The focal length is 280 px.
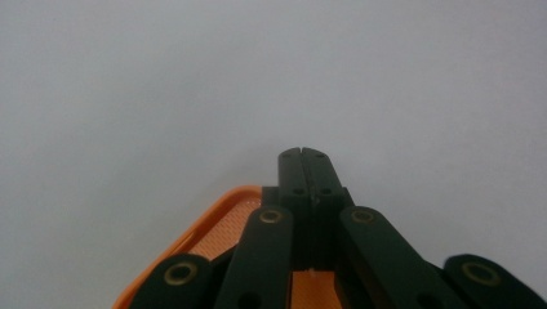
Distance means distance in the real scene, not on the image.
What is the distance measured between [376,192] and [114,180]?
0.12m

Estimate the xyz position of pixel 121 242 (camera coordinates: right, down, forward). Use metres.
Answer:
(-0.063, 0.036, 0.114)

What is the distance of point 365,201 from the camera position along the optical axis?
0.398ft

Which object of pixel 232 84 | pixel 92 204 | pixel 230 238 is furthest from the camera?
pixel 232 84

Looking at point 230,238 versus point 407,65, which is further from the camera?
point 407,65

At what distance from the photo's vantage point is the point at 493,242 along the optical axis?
0.12 meters

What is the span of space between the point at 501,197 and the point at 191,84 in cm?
15.4

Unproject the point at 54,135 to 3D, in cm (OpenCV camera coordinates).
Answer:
(-10.5, -0.9, 13.3)

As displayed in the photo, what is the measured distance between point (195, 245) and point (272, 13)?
0.439 ft

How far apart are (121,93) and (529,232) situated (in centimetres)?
19.7

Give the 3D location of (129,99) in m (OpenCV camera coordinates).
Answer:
(-0.073, -0.028, 0.141)

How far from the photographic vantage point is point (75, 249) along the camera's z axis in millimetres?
113

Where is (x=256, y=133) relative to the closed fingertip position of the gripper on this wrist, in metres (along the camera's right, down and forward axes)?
(-0.018, -0.018, 0.020)

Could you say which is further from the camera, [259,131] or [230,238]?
[259,131]

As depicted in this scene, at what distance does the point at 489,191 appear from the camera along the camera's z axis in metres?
0.12

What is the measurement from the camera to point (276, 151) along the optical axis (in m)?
0.13

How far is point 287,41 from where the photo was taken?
155 mm

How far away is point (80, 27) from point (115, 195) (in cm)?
10.6

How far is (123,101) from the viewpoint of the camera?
0.14 m

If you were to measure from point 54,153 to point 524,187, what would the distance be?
0.703 ft

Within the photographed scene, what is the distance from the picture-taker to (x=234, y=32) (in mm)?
158

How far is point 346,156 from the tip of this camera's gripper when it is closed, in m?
0.03

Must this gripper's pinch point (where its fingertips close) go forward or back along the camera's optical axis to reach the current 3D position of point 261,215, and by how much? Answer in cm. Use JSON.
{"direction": "back", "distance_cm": 4.3}

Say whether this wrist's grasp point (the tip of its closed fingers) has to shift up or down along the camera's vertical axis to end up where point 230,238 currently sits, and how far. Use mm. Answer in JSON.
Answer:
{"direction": "down", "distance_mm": 23}

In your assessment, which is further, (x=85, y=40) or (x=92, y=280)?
(x=85, y=40)

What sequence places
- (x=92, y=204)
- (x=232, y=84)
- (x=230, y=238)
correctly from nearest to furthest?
1. (x=230, y=238)
2. (x=92, y=204)
3. (x=232, y=84)

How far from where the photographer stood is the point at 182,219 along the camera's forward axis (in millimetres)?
118
